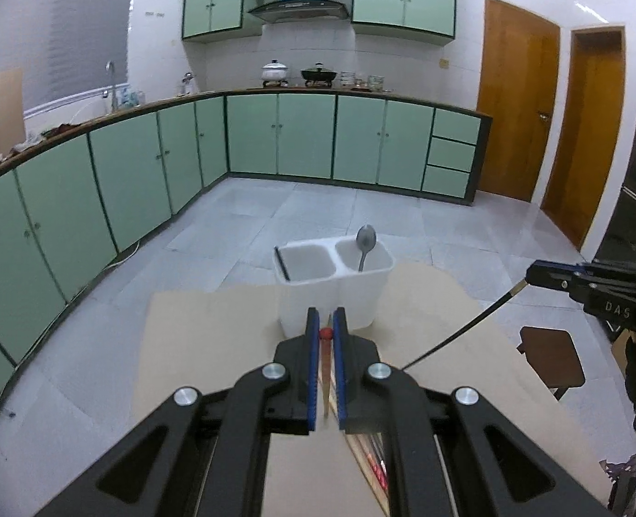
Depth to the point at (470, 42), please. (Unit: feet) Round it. 6 feet
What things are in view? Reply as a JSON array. ["green cabinets", "countertop", "range hood", "pots", "jars", "faucet", "wooden doors", "table", "white two-compartment holder", "spoon", "brown stool", "black gripper", "second robot arm or gripper"]
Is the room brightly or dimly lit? The room is brightly lit.
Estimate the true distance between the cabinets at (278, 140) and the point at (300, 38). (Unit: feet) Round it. 4 feet
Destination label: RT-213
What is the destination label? RT-213
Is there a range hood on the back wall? Yes, a range hood is mounted on the back wall.
